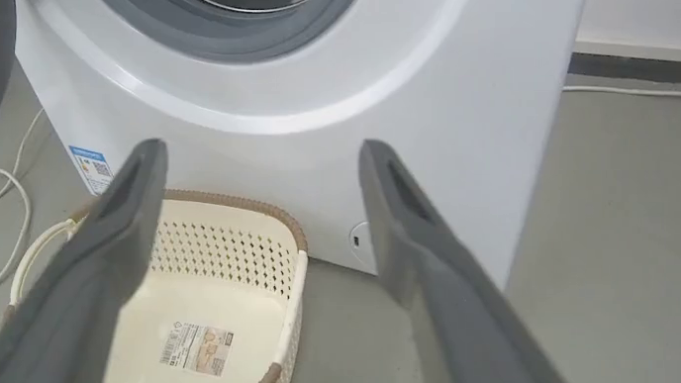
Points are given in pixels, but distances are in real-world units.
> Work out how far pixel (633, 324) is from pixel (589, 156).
0.28 meters
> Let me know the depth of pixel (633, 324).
0.62 meters
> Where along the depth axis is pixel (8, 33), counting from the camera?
0.44 meters
